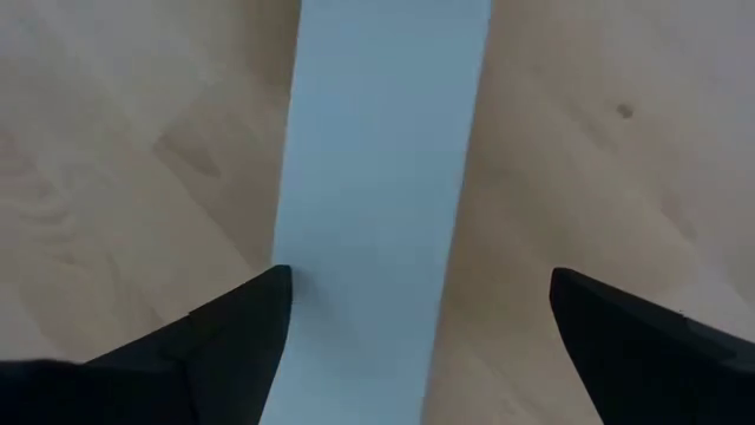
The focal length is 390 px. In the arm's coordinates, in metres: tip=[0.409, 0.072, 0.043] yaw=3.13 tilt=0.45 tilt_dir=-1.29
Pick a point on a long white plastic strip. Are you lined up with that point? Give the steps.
Long white plastic strip: pixel (389, 53)
Going straight down, the gripper lands at: (416, 279)
Offset right in the image ≈ -0.007 m
Offset up in the image ≈ 0.061 m
Image right, in the arm's axes = (cos(yaw), sin(yaw)) = (cos(3.13), sin(3.13)) = (-1.000, 0.012)
Image up, in the arm's axes = (-sin(yaw), cos(yaw)) = (-0.012, -1.000)
Move = offset right · image right + offset up · image up = -0.007 · (-1.000, 0.012) + 0.061 · (-0.012, -1.000) = (0.006, -0.061) m
New position = tip + move = (0.409, 0.072) + (0.006, -0.061) = (0.415, 0.011) m
Distance to move = √(0.006² + (-0.061)²) = 0.061 m
Lined up (within 0.02 m)? 0.061 ≥ 0.02, so no
